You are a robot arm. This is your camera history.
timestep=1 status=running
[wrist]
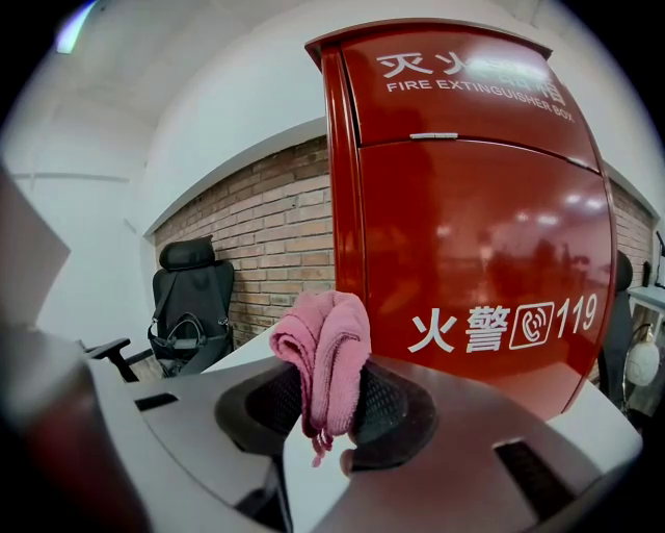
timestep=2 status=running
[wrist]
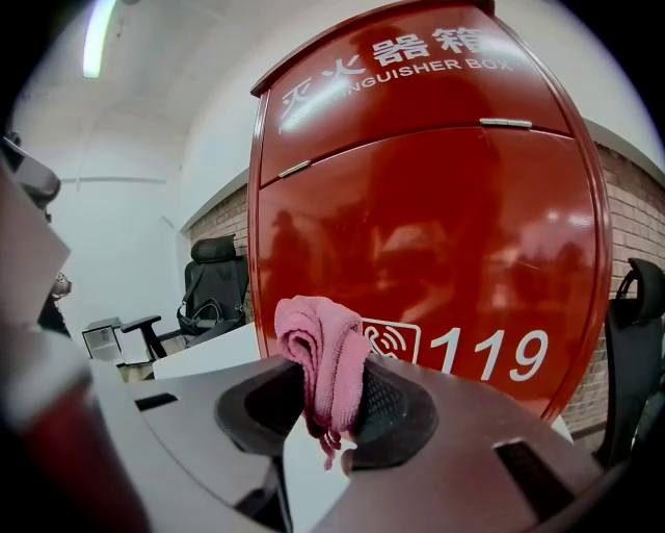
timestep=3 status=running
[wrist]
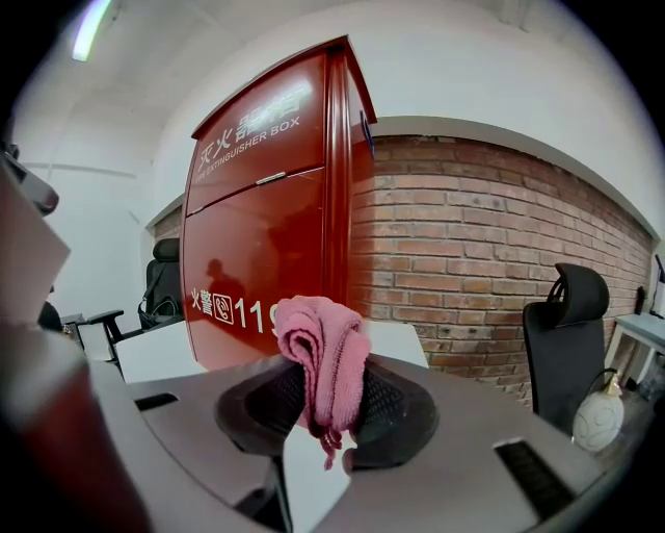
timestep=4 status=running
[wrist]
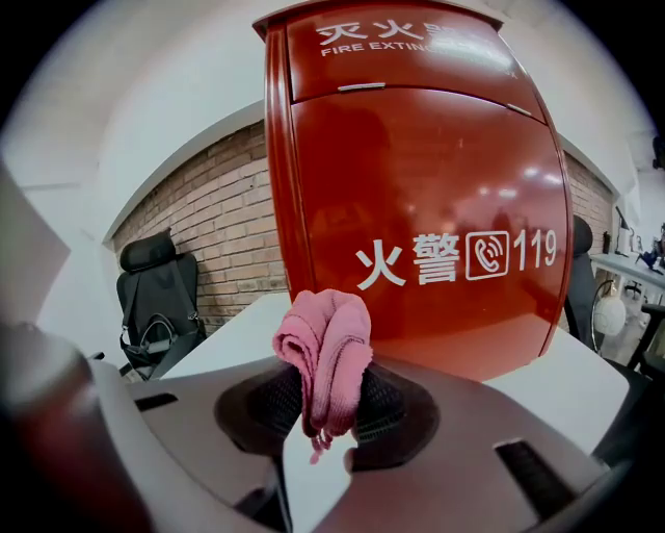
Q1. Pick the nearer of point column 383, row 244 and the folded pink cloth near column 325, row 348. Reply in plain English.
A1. The folded pink cloth near column 325, row 348, by the look of it.

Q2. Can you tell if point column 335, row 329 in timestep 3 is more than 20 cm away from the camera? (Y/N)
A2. N

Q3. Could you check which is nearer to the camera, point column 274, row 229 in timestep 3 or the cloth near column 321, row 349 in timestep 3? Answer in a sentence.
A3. It looks like the cloth near column 321, row 349 in timestep 3 is nearer.

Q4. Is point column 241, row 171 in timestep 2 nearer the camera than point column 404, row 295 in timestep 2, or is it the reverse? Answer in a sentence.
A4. Point column 404, row 295 in timestep 2 is nearer.

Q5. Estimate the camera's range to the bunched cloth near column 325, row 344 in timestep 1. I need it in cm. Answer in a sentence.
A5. The camera is 8.6 cm from the bunched cloth near column 325, row 344 in timestep 1.

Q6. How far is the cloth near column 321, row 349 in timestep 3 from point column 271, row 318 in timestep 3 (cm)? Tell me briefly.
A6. Just about 8.3 cm.

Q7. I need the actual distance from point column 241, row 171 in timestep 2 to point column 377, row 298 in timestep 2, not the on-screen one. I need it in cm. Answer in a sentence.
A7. They're about 91.4 cm apart.

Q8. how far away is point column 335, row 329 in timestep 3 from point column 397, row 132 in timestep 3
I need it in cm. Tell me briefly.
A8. Best guess: 66.1 cm.

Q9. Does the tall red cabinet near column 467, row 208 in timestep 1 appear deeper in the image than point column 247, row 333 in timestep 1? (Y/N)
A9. N

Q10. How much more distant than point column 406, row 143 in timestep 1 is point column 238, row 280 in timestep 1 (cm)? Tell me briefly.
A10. Around 67.7 cm, I think.

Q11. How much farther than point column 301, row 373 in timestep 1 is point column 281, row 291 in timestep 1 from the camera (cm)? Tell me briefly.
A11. Just about 59.5 cm.

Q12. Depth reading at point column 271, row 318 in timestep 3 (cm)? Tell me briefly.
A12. Depth: 14.8 cm.

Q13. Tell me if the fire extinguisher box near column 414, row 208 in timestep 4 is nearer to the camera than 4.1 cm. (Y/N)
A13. N

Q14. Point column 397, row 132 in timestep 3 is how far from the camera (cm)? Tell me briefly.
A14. Estimated at 41.5 cm.

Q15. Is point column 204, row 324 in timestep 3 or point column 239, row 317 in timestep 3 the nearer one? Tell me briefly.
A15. Closer: point column 239, row 317 in timestep 3

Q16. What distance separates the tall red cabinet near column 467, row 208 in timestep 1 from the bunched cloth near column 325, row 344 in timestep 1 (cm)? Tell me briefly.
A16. About 12.8 cm apart.

